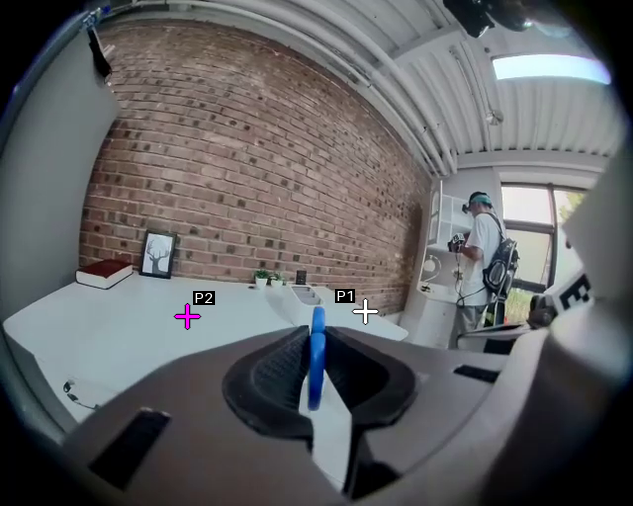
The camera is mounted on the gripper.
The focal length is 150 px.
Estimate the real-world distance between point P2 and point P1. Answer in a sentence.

My estimate is 70.9 centimeters.

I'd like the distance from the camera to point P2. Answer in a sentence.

The camera is 33.5 centimeters from point P2.

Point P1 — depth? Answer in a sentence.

It's about 67.8 centimeters away.

